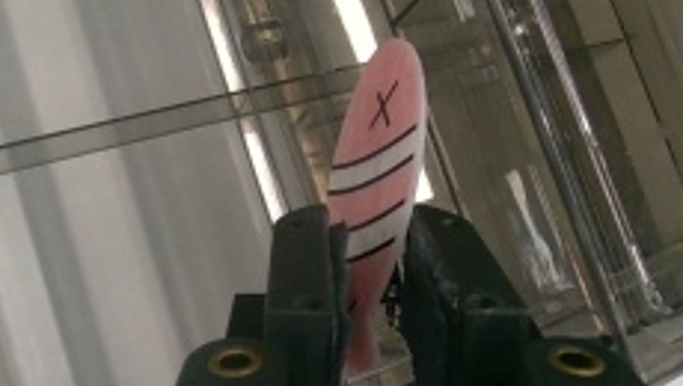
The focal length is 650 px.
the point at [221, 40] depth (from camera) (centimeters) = 21
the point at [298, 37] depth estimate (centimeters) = 18
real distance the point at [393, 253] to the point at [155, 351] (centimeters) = 11
